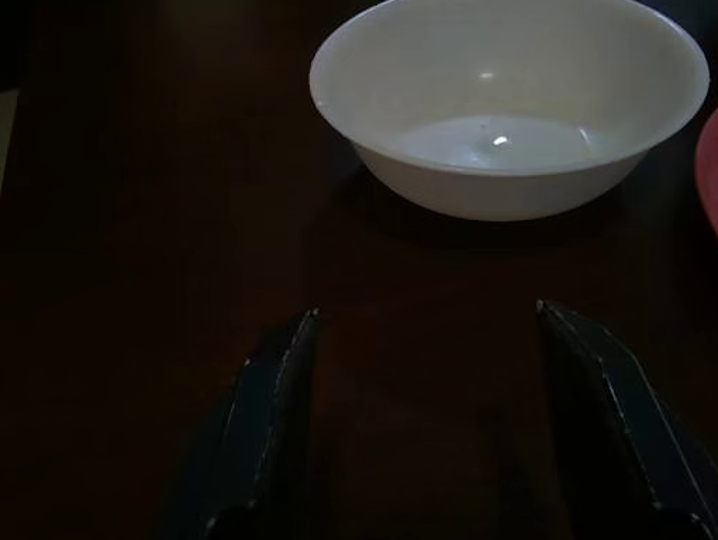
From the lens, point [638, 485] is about 6.7 cm away.
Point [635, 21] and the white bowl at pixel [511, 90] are 6.0 cm apart.
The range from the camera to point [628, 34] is 23.8 cm.
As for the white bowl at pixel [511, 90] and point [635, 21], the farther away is the white bowl at pixel [511, 90].
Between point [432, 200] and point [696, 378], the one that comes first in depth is point [696, 378].
